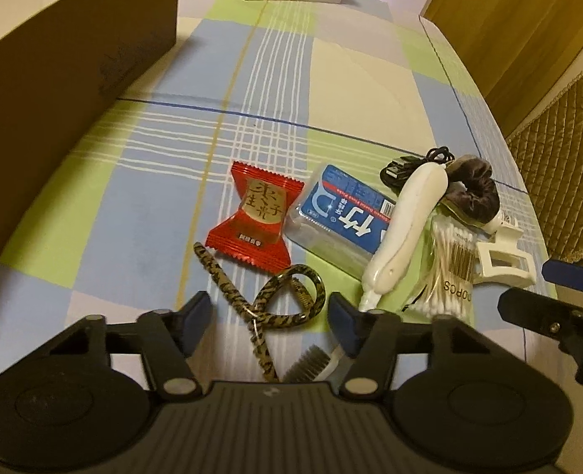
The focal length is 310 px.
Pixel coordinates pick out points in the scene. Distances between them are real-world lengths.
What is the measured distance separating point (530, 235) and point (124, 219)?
1.348 ft

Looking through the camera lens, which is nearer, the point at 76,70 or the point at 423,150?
the point at 76,70

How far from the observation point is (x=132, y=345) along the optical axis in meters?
0.082

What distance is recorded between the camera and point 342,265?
20.6cm

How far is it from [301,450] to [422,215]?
0.168m

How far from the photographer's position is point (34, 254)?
0.512 ft

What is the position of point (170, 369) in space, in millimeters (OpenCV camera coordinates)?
(-29, 32, 66)

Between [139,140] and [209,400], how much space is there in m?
0.220

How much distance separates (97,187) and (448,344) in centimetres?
22.6

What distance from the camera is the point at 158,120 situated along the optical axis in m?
0.229

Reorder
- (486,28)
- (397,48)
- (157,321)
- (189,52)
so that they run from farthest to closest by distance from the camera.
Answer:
(486,28)
(397,48)
(189,52)
(157,321)

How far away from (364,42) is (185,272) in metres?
0.392

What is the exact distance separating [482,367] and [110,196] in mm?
225

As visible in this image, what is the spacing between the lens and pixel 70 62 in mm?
145

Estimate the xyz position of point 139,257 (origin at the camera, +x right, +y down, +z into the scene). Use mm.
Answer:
(-95, 14, 178)

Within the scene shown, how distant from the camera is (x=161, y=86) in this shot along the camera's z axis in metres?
0.247

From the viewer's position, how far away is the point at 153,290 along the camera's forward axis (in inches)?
6.80

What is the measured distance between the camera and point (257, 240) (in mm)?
185

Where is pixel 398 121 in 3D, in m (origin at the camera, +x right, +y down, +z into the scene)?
(0.116, -0.122, 0.303)

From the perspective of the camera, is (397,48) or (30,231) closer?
(30,231)

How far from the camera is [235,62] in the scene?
11.16 inches

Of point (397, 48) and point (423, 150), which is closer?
point (423, 150)

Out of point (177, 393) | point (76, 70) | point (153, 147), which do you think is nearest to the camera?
point (177, 393)
